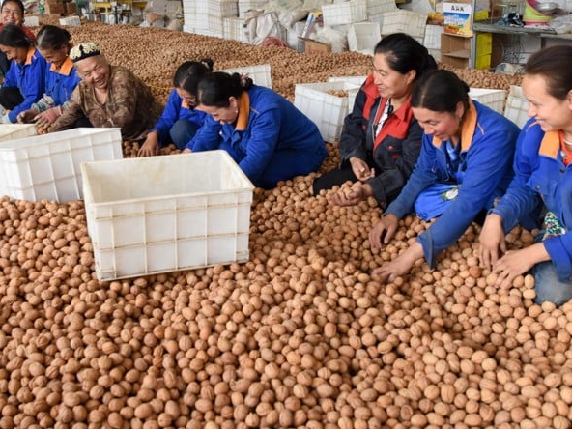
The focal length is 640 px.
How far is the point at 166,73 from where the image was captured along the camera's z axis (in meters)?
5.81

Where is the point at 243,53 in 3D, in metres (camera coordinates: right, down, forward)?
(-0.49, -1.81, 7.16)

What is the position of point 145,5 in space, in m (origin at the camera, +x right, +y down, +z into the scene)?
(-2.71, -4.03, 12.13)

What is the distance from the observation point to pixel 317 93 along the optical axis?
373cm

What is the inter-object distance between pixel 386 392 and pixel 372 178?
122 centimetres

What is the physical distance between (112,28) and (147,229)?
30.1 feet

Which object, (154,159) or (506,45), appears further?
(506,45)

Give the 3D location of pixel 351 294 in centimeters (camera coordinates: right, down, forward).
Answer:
(20, 25, 202)

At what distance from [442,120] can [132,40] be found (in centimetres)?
721

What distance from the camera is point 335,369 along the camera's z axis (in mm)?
1771

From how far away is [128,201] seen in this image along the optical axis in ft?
6.29

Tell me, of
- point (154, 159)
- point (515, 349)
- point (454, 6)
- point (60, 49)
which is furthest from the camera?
point (454, 6)

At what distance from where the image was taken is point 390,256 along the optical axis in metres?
2.37

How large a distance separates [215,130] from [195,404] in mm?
1665

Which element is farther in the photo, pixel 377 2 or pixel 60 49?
pixel 377 2

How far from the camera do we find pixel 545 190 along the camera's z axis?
6.75ft

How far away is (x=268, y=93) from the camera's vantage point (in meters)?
2.85

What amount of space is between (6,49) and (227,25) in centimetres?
516

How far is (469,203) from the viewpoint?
2.15 m

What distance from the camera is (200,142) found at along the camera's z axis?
3110mm

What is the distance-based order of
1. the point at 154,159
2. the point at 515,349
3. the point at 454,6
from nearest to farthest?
the point at 515,349, the point at 154,159, the point at 454,6

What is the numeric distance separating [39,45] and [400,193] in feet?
7.59
